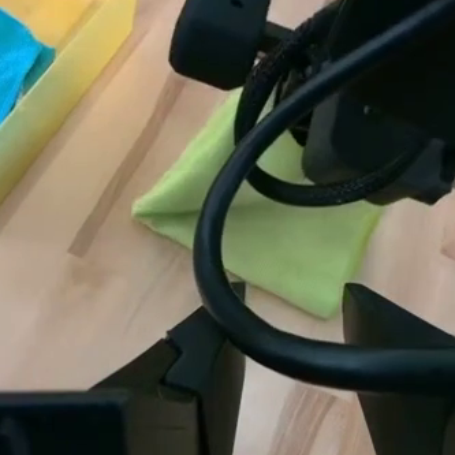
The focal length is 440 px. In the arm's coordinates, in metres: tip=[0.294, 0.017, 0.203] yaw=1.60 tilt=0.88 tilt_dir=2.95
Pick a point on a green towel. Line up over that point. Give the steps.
Green towel: pixel (295, 247)
Spot straight below the gripper: (194, 401)
Offset right in the image ≈ 0.069 m
Offset up in the image ≈ 0.111 m
Image right, in the arm's axes = (cos(yaw), sin(yaw)) = (cos(1.60), sin(1.60)) = (-0.029, 1.000)
Image up, in the arm's axes = (-sin(yaw), cos(yaw)) = (-1.000, -0.029)
Move = offset right * image right + offset up * image up = 0.069 * (-0.029, 1.000) + 0.111 * (-1.000, -0.029) = (-0.113, 0.066) m
Target = tip + move = (0.294, 0.017) + (-0.113, 0.066) = (0.181, 0.083) m
Distance to move = sqrt((-0.113)^2 + 0.066^2) = 0.131 m
Already lined up (within 0.02 m)? 0.131 >= 0.02, so no
